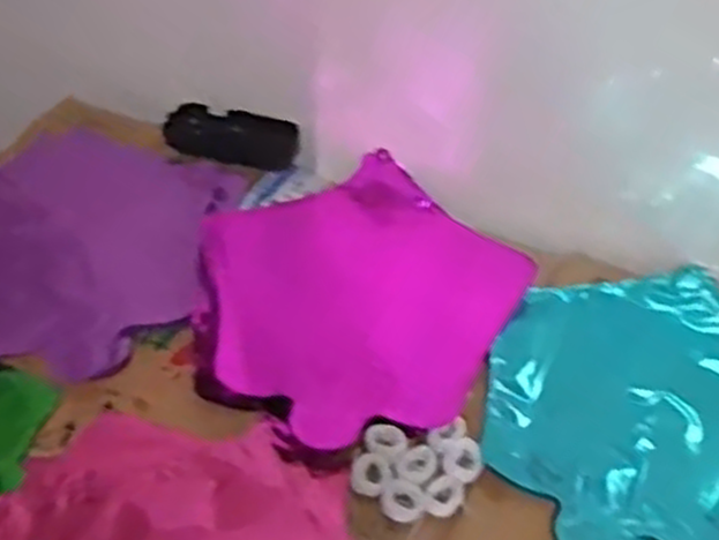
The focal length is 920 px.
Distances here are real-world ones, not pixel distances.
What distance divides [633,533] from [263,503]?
220mm

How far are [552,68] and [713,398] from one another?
0.879 feet

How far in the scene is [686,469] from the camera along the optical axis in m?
0.57

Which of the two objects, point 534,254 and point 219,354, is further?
point 534,254

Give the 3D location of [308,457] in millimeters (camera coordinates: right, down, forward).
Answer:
(-31, 117, 567)

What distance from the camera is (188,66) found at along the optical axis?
1139 mm

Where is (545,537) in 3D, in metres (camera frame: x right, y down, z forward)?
(0.110, 0.158, 0.530)

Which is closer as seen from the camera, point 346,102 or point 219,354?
point 219,354

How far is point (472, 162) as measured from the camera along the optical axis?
28.97 inches

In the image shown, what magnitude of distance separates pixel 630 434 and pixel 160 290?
1.183 ft

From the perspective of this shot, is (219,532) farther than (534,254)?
No

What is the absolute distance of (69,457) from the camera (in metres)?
0.57

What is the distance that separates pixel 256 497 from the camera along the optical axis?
54.4 centimetres

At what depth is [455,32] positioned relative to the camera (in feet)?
2.24

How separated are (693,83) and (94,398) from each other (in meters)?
0.47

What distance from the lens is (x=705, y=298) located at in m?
0.67

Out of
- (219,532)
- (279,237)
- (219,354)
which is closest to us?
(219,532)

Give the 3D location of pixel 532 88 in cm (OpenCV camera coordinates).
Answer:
(13.2, -13.6, 70.1)

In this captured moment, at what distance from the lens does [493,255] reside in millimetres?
765

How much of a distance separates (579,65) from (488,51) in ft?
0.23

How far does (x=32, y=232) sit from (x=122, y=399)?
0.578 ft

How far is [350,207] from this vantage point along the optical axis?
2.512 ft

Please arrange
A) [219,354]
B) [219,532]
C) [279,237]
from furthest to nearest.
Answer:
[279,237] > [219,354] > [219,532]
